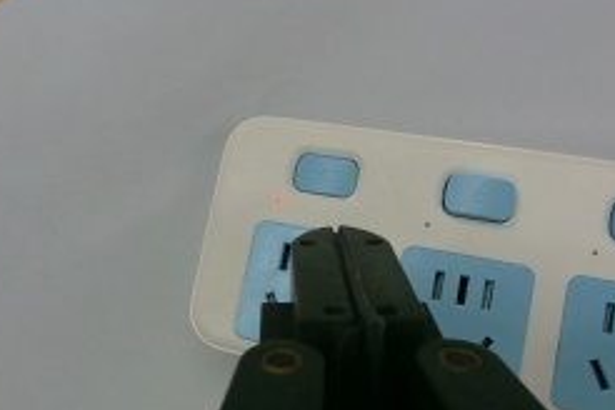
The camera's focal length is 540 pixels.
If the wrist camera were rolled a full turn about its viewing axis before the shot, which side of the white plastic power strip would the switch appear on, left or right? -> Left
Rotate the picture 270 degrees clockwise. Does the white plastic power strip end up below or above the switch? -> Above
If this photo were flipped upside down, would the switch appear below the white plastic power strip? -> Yes
